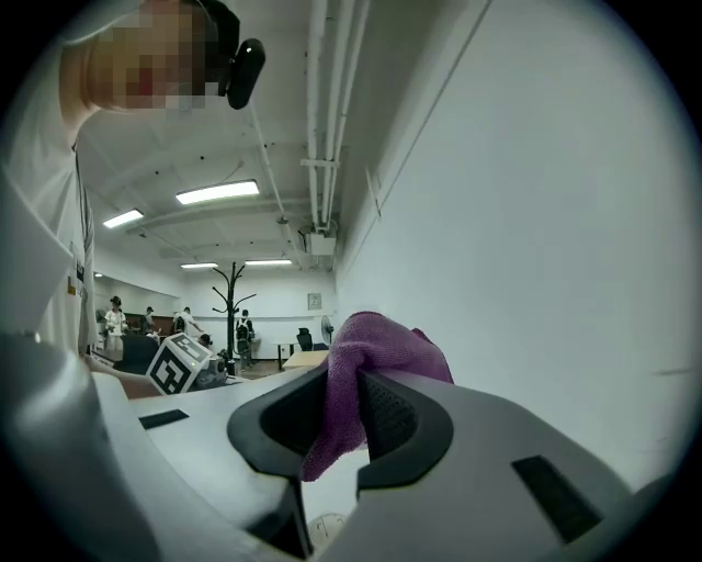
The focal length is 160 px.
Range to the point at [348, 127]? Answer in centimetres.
About 165.2 centimetres from the camera.
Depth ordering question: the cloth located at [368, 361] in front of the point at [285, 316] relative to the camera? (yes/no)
yes
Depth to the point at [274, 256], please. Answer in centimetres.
Somewhere near 437.0 centimetres.
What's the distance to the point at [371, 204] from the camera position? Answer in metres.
The point at [371, 204] sits about 1.589 metres away.
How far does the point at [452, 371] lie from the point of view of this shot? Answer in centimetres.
I'd say 59.3 centimetres.
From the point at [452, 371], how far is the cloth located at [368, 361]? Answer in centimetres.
roughly 73.3 centimetres
